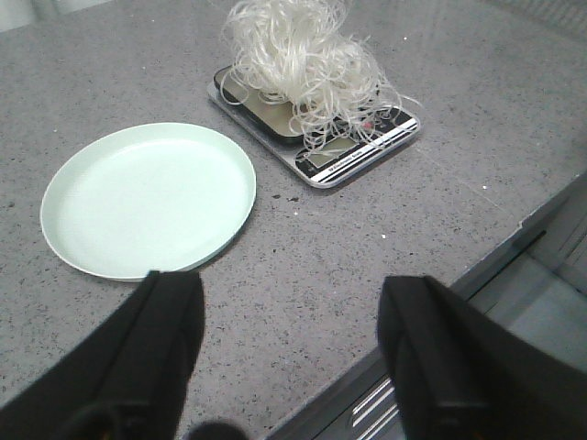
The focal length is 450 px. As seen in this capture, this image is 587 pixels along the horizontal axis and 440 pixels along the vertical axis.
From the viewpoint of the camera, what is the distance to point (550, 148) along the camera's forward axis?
46.9cm

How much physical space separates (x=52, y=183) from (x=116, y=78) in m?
0.199

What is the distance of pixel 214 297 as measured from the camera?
13.80 inches

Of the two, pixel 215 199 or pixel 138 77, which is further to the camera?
pixel 138 77

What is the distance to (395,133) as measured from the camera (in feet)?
1.487

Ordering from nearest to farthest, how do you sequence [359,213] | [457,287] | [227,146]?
[457,287], [359,213], [227,146]

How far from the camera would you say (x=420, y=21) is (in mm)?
650

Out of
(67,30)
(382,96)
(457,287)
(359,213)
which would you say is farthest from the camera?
(67,30)

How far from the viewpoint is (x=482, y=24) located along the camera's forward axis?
64.3cm

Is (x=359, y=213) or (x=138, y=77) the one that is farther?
(x=138, y=77)

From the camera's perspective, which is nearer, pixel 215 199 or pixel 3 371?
pixel 3 371

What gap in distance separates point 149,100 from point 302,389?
369mm

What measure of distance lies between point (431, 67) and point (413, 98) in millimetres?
74

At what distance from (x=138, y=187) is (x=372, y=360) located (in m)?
0.257

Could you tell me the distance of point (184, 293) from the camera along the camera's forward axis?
99 mm

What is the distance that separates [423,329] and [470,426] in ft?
0.064

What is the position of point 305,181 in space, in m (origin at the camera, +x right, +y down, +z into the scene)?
(0.011, -0.017, 0.411)

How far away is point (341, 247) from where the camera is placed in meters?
0.383

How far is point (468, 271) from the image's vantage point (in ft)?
1.211

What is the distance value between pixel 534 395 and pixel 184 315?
2.53 inches

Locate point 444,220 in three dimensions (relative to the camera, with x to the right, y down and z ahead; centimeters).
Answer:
(13.4, 1.9, 40.4)

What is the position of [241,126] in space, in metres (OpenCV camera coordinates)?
(-0.057, -0.079, 0.488)

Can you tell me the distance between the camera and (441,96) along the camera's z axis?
0.528 metres
